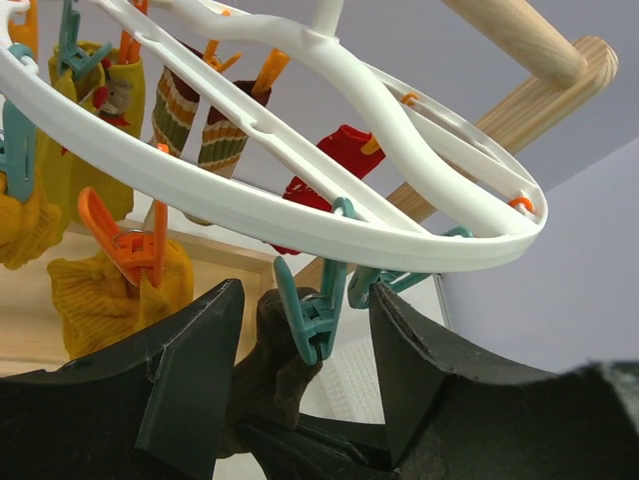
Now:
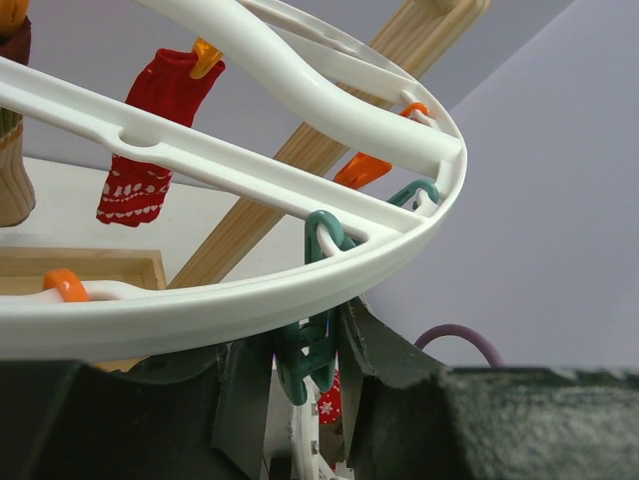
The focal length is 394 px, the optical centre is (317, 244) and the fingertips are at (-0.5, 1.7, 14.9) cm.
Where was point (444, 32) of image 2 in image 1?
[562, 104]
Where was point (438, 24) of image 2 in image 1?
[557, 98]
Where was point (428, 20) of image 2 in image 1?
[549, 93]
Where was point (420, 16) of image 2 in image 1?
[542, 89]
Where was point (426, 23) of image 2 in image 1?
[546, 95]
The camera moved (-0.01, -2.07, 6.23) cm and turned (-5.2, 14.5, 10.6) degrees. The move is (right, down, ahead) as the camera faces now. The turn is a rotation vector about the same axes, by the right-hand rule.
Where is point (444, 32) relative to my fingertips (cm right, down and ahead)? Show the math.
Same point in image 1: (562, 104)
Lens distortion: small
With the camera's turn undone = (562, 104) rotated by (5.2, -14.5, -10.6) degrees = (418, 48)
Shift in x = 418 - 444 = -26 px
Pixels from centre = 418 - 317 = 101 px
Depth = (focal length × move right - pixels from centre × move ahead) / shift = (394 × (-0.01) - 101 × 6.23) / (-26) = (-3.94 - 629.23) / (-26) = -633.17 / (-26) = 24.4 cm
Right of the camera ≈ 8.0 cm
Down from the camera ≈ -13.3 cm
From the fingertips = (right, down, depth) - fingertips = (8.0, -13.3, 24.4) - (-0.5, 1.7, 14.9) = (8.5, -15.0, 9.5) cm
Between the fingers? no
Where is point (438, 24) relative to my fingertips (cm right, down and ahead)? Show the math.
Same point in image 1: (557, 98)
Lens distortion: small
With the camera's turn undone = (557, 98) rotated by (5.2, -14.5, -10.6) degrees = (413, 43)
Shift in x = 413 - 438 = -25 px
Pixels from centre = 413 - 317 = 96 px
Depth = (focal length × move right - pixels from centre × move ahead) / shift = (394 × (-0.01) - 96 × 6.23) / (-25) = (-3.94 - 598.08) / (-25) = -602.02 / (-25) = 24.1 cm
Right of the camera ≈ 7.5 cm
Down from the camera ≈ -13.6 cm
From the fingertips = (right, down, depth) - fingertips = (7.5, -13.6, 24.1) - (-0.5, 1.7, 14.9) = (8.0, -15.3, 9.2) cm
Between the fingers? no
